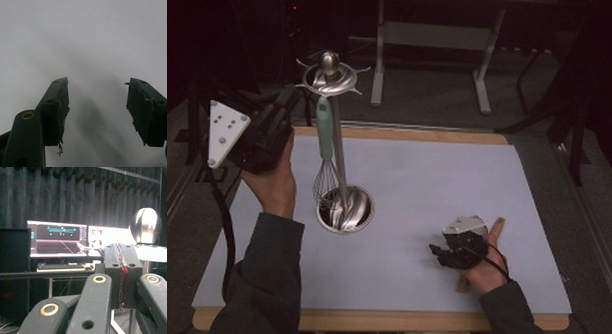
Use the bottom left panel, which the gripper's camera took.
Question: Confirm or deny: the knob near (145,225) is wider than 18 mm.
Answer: Yes

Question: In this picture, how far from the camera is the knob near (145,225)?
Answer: 5.6 in

